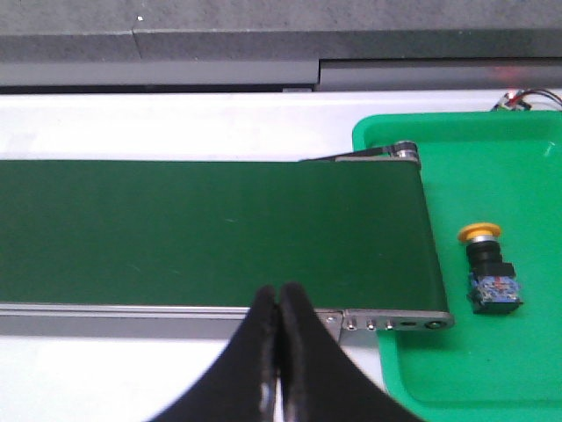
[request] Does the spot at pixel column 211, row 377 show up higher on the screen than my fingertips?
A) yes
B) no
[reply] B
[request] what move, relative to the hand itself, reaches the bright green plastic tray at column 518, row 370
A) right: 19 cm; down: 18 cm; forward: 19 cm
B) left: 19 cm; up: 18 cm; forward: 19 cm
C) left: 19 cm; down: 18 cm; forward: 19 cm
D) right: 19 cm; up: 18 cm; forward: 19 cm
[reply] A
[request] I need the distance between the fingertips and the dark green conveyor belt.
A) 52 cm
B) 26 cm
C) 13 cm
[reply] B
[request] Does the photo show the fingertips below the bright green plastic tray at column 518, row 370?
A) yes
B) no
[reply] B
